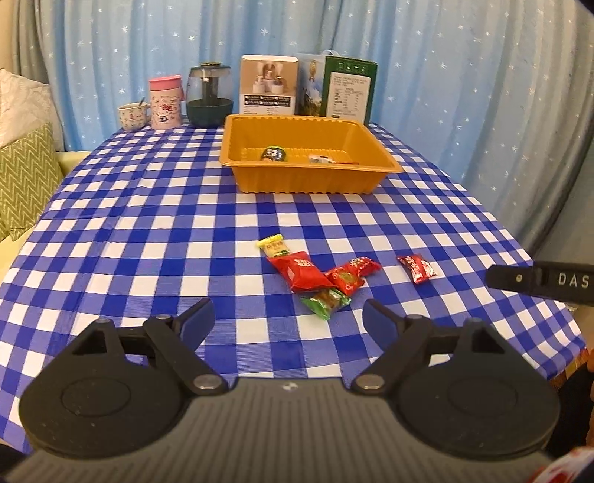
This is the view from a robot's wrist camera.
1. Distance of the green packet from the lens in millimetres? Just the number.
250
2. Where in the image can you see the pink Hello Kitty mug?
(166, 102)
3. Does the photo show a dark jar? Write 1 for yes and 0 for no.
1
